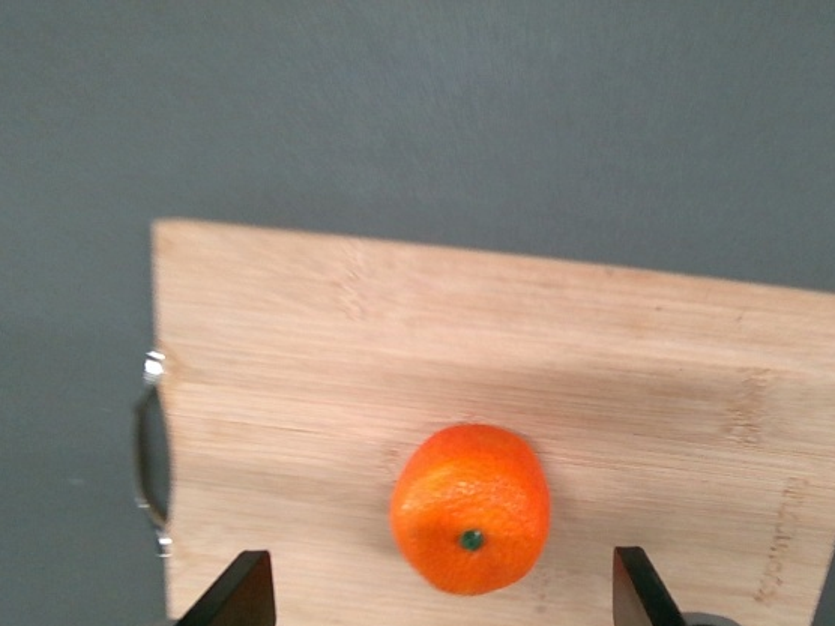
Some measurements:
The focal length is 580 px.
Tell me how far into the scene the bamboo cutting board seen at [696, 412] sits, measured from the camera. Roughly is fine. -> About 26 centimetres from the camera.
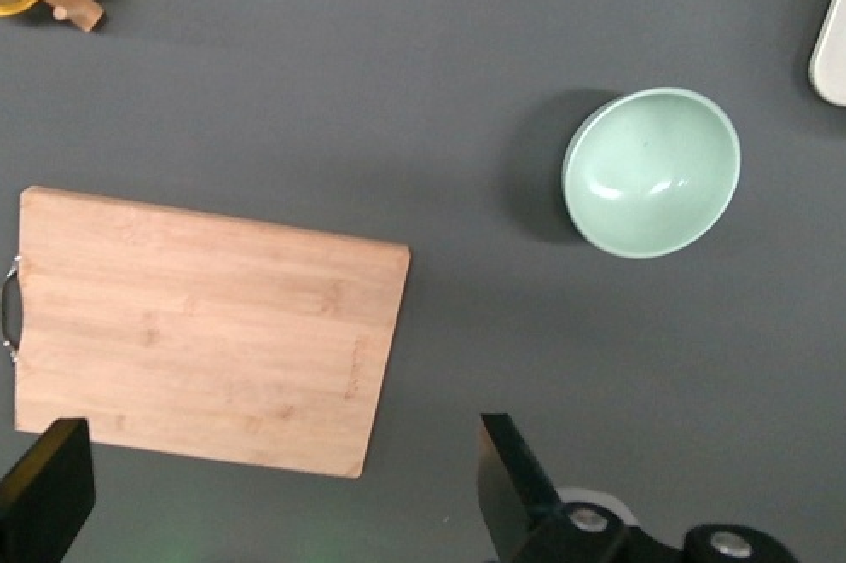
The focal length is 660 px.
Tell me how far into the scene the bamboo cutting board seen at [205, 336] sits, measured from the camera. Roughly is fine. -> About 59 centimetres from the camera.
